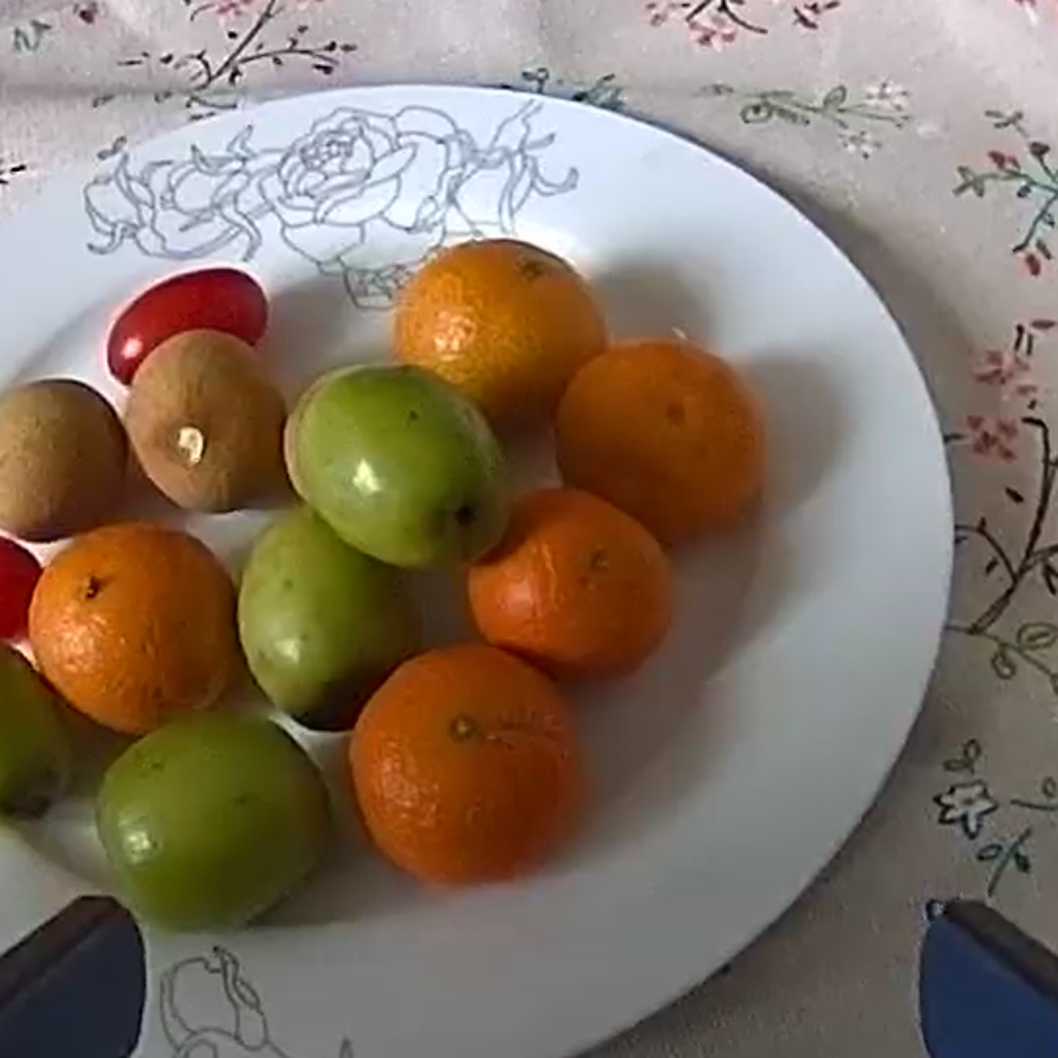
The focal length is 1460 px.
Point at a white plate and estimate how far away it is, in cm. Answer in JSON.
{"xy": [749, 745], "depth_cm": 20.6}
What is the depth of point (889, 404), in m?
0.233
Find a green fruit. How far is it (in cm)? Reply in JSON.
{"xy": [219, 805], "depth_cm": 18.8}
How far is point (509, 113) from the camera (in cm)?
28.2
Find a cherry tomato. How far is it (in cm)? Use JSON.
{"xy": [219, 295], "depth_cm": 25.2}
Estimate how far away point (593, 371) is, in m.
0.224
